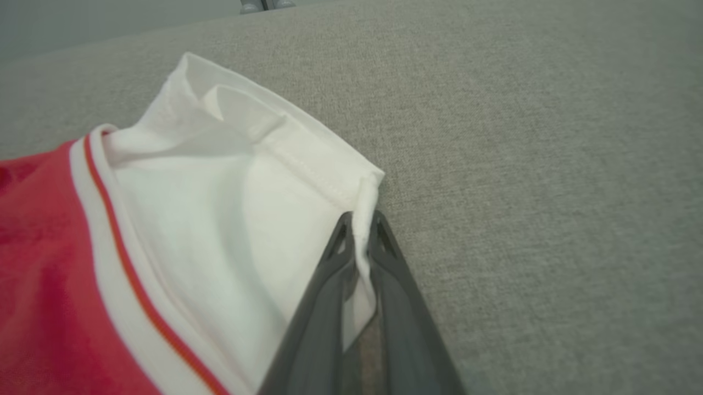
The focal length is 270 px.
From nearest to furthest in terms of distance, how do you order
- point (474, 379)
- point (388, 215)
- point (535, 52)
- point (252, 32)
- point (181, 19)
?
point (474, 379) → point (388, 215) → point (535, 52) → point (252, 32) → point (181, 19)

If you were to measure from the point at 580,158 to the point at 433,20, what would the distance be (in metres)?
0.130

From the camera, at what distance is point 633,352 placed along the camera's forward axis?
7.5 centimetres

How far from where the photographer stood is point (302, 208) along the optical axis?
103mm

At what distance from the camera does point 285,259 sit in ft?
0.302

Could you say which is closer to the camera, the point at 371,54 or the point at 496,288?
the point at 496,288

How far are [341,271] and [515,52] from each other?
0.163 m

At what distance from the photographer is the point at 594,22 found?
0.567ft

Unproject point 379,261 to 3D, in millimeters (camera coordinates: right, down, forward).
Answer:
(8, 18, 77)

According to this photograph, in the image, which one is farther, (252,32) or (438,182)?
(252,32)

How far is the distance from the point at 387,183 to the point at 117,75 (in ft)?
0.623

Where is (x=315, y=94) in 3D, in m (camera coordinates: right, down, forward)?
(-0.019, -0.054, 0.140)

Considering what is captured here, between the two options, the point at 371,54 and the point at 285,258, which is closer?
the point at 285,258

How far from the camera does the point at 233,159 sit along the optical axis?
4.45 inches

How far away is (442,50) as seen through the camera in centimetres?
15.7

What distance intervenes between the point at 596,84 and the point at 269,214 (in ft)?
0.572

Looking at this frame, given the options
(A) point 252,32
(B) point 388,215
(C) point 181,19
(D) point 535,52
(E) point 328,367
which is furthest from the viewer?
(C) point 181,19

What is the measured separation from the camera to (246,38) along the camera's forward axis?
182 mm

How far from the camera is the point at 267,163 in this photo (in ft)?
0.373

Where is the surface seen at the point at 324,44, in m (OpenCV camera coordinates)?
(-0.017, -0.097, 0.169)

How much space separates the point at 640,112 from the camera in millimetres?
125

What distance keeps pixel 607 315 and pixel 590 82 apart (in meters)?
0.121

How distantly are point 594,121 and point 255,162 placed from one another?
0.507 feet
